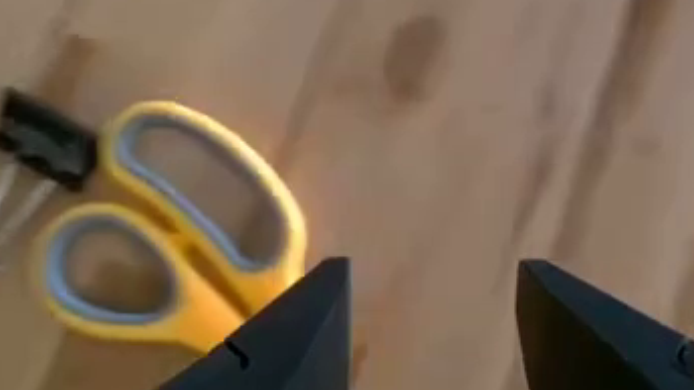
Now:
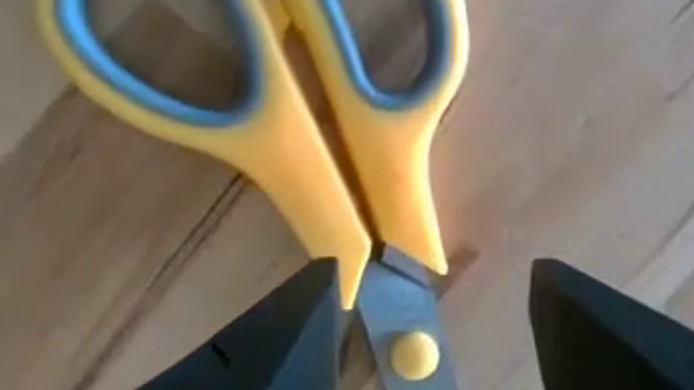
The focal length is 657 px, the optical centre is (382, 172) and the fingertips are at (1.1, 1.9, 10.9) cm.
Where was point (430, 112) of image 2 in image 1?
[287, 263]
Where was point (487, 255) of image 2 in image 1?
[372, 348]
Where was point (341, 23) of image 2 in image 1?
[216, 232]
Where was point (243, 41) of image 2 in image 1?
[159, 262]
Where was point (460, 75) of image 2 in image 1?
[304, 233]
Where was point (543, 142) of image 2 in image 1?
[376, 259]
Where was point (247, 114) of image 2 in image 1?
[172, 304]
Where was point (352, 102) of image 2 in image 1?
[237, 274]
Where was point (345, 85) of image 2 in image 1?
[230, 266]
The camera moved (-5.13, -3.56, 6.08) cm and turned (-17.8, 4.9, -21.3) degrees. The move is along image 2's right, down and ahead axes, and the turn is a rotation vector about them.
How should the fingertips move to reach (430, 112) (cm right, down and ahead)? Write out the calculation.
In image 1: (287, 263)
Lens distortion: small
Corrected for the turn = (287, 263) rotated by (17.8, -4.9, 21.3) degrees = (239, 8)
Parallax in x = 239 - 430 = -191 px
Pixels from centre = 239 - 382 = -143 px
Depth = (focal length · move right - pixels from centre · move ahead) / parallax = (657 · (-5.13) - (-143) · 6.08) / (-191) = (-3370.41 - (-869.44)) / (-191) = -2500.97 / (-191) = 13.1 cm
Right of the camera = (x - centre x) · depth / focal length = (430 - 382) · 13.1 / 657 = 1.0 cm
Down from the camera = (y - centre y) · depth / focal length = (112 - 172) · 13.1 / 657 = -1.2 cm
Offset = (right, down, depth) - fingertips = (1.0, -1.2, 13.1) - (1.1, 1.9, 10.9) = (-0.1, -3.1, 2.2) cm
Is that point where the fingertips would close? no
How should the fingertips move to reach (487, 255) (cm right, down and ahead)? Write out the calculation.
In image 1: (372, 348)
Lens distortion: small
Corrected for the turn = (372, 348) rotated by (17.8, -4.9, 21.3) degrees = (293, 119)
Parallax in x = 293 - 487 = -194 px
Pixels from centre = 293 - 382 = -89 px
Depth = (focal length · move right - pixels from centre · move ahead) / parallax = (657 · (-5.13) - (-89) · 6.08) / (-194) = (-3370.41 - (-541.12)) / (-194) = -2829.29 / (-194) = 14.6 cm
Right of the camera = (x - centre x) · depth / focal length = (487 - 382) · 14.6 / 657 = 2.3 cm
Down from the camera = (y - centre y) · depth / focal length = (255 - 172) · 14.6 / 657 = 1.8 cm
Offset = (right, down, depth) - fingertips = (2.3, 1.8, 14.6) - (1.1, 1.9, 10.9) = (1.2, -0.1, 3.7) cm
Is that point where the fingertips would close? no
